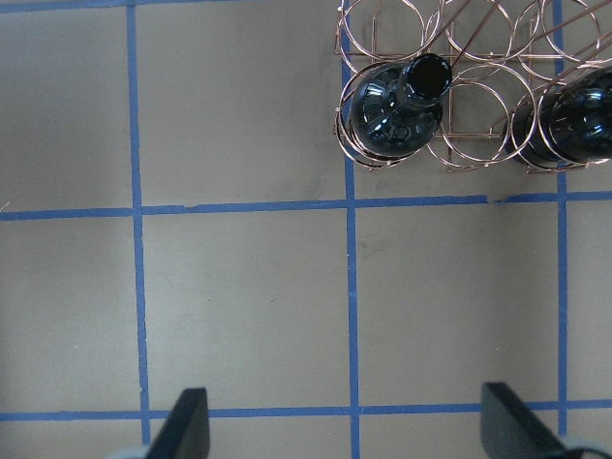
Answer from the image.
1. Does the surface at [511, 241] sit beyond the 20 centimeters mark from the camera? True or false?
true
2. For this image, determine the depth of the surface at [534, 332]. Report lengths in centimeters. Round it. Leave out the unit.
51
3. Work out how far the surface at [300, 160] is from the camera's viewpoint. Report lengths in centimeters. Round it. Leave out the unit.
51
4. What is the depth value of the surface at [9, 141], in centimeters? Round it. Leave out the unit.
52
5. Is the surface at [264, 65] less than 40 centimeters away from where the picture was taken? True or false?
false
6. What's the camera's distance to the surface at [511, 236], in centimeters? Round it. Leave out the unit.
50
